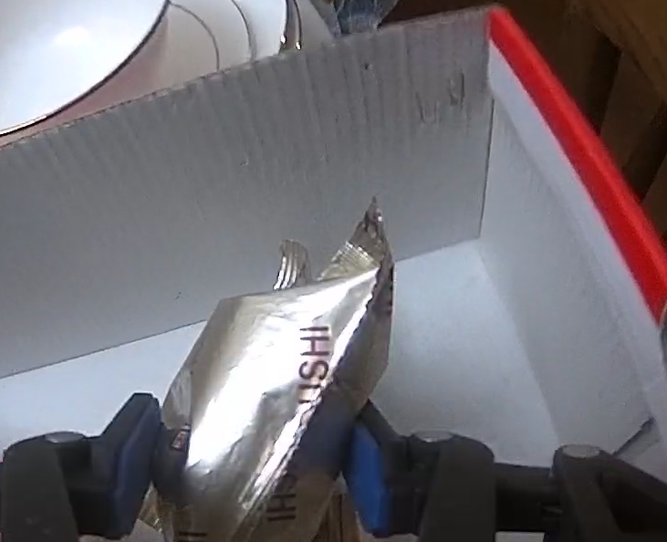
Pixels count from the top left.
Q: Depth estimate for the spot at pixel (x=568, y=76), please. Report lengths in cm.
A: 41.3 cm
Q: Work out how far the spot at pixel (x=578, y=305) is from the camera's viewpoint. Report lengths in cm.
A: 16.6 cm
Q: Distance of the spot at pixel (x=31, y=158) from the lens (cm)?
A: 16.1 cm
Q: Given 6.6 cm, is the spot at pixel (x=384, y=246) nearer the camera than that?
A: no
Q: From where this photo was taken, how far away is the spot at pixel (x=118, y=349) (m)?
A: 0.245 m
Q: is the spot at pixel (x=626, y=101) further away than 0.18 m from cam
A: yes
